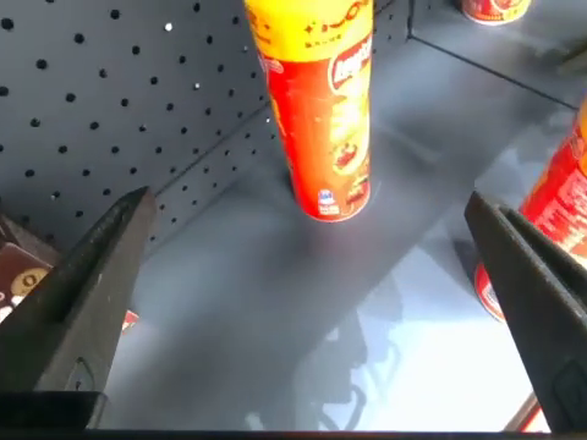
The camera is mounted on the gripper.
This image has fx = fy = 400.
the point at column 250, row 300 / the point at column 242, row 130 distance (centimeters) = 15
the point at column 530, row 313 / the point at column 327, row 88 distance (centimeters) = 16
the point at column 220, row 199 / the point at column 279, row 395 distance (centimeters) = 18
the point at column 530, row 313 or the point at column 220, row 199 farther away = point at column 220, row 199
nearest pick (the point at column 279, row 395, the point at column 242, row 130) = point at column 279, row 395
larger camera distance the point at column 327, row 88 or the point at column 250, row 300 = point at column 250, row 300
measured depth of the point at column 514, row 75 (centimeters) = 42
